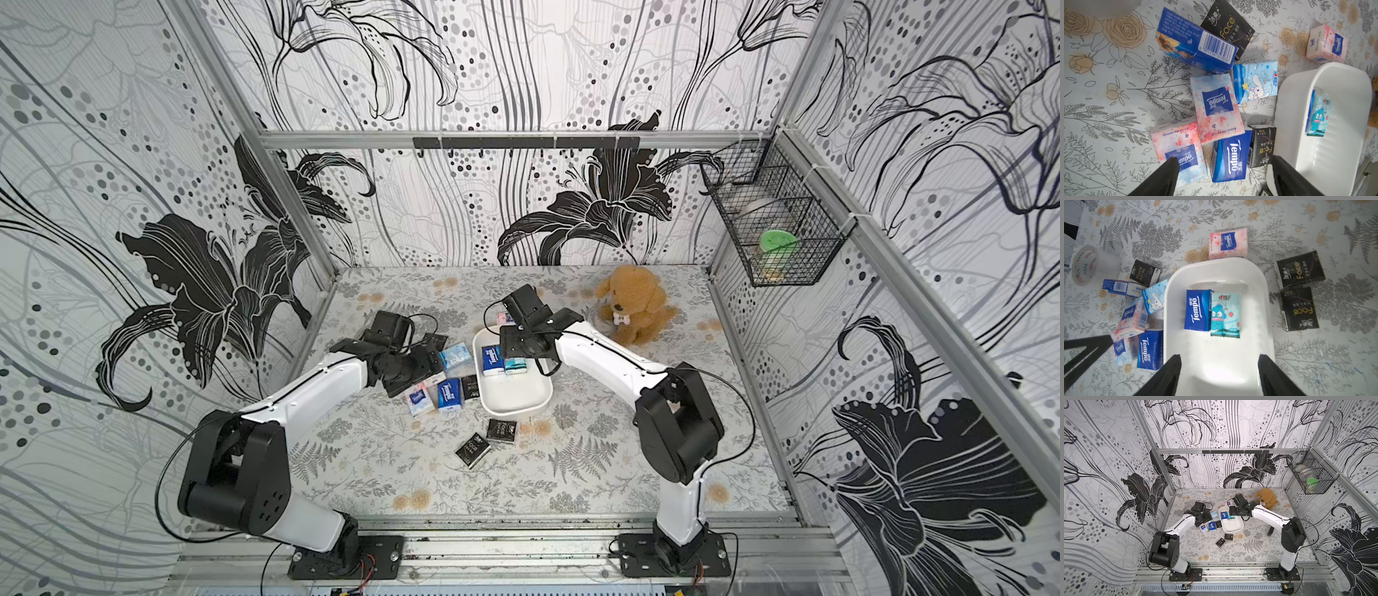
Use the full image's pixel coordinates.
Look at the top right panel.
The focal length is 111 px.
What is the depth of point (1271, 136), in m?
0.183
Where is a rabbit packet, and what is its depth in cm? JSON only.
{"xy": [1255, 81], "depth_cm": 15.4}
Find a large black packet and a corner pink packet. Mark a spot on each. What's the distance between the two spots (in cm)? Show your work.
Large black packet: pixel (1228, 25), depth ≈ 13.7 cm
Corner pink packet: pixel (1179, 147), depth ≈ 12.8 cm
Offset in the image plane ≈ 15.0 cm
Depth offset = 13.7 - 12.8 = 0.9 cm
Straight-line distance = sqrt(offset in the image plane^2 + depth offset^2) = sqrt(15.0^2 + 0.9^2) = 15.0 cm
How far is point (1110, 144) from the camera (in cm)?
13.1
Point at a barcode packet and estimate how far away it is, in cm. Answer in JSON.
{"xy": [1196, 44], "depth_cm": 10.3}
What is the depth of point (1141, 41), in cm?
13.0
